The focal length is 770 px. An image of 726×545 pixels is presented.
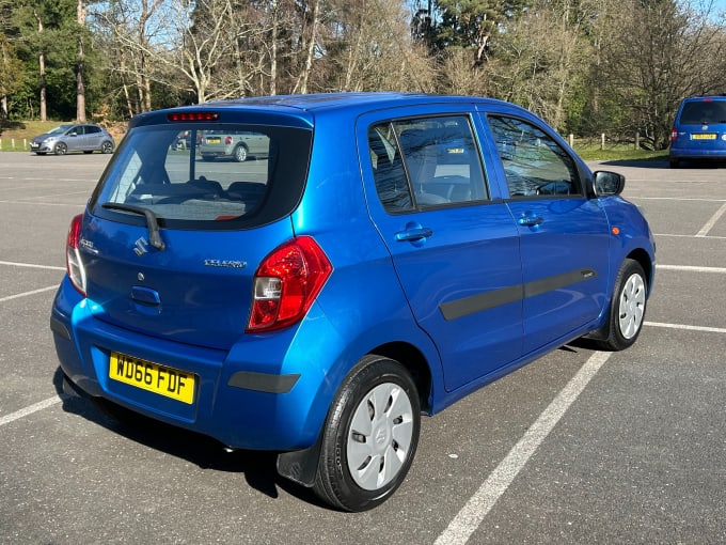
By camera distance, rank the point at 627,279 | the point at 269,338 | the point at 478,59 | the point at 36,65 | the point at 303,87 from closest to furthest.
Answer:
the point at 269,338, the point at 627,279, the point at 303,87, the point at 478,59, the point at 36,65

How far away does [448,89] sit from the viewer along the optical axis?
45406mm

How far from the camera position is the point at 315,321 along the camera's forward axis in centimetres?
290

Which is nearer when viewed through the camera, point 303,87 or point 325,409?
point 325,409

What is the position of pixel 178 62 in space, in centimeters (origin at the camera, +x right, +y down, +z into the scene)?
(-966, -1101, 4022)

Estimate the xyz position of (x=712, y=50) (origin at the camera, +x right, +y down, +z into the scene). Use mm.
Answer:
(13236, -8386, 29016)

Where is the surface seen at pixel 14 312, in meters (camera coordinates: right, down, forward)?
(-2.94, 0.34, 6.46)

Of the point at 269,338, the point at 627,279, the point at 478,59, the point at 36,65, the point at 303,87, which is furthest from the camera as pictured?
the point at 36,65

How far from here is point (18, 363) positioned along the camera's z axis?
16.8 feet

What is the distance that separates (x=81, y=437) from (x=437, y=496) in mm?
1900

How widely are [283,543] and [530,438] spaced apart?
1516mm

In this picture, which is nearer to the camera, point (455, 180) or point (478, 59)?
point (455, 180)

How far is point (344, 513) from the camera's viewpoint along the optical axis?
126 inches

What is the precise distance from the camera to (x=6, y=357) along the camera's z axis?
526 centimetres

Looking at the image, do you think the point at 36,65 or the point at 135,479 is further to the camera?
the point at 36,65

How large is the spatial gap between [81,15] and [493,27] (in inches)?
1325

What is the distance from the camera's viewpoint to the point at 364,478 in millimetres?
3152

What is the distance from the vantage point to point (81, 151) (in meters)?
38.6

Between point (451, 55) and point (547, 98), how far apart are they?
9522 millimetres

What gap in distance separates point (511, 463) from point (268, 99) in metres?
2.09

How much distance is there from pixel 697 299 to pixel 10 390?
555cm

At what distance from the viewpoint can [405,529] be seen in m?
3.08

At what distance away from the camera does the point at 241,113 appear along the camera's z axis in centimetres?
329
